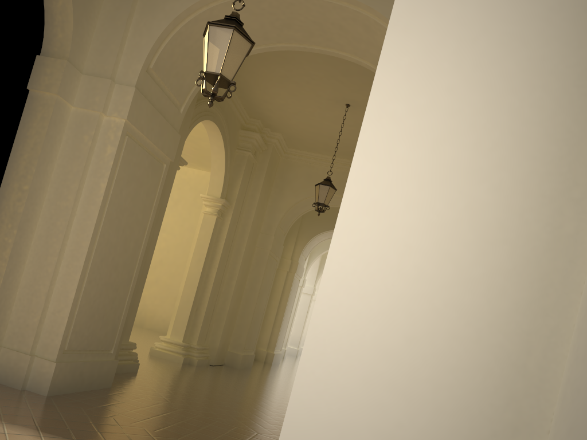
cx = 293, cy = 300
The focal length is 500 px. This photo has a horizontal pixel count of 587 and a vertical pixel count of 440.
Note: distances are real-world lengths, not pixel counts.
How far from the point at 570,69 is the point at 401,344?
0.72 meters

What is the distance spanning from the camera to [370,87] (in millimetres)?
10032

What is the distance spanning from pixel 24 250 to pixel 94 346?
158 cm

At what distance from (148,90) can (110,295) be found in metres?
2.82

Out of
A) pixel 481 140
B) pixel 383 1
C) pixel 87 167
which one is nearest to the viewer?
pixel 481 140

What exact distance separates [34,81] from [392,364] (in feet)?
21.8

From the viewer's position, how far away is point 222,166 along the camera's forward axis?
12.6 meters

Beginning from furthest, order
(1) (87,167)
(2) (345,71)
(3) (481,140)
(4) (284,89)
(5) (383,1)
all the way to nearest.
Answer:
1. (4) (284,89)
2. (2) (345,71)
3. (1) (87,167)
4. (5) (383,1)
5. (3) (481,140)

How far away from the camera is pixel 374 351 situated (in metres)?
1.13

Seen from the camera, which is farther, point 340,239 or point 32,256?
point 32,256

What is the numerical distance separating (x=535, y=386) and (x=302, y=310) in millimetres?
27005

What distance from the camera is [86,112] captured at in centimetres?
634

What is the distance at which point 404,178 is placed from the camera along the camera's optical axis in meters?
1.16

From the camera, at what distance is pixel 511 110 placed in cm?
113

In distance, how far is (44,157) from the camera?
242 inches

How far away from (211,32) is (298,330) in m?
24.0

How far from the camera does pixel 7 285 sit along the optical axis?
606 cm

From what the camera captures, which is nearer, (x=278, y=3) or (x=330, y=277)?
(x=330, y=277)

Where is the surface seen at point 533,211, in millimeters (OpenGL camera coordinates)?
(527, 194, -1099)

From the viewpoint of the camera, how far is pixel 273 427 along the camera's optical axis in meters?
7.79

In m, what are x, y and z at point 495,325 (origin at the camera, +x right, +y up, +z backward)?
(0.44, -0.05, -1.09)

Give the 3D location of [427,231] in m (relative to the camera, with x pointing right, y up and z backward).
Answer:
(0.30, 0.15, -1.13)

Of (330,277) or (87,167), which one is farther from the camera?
(87,167)
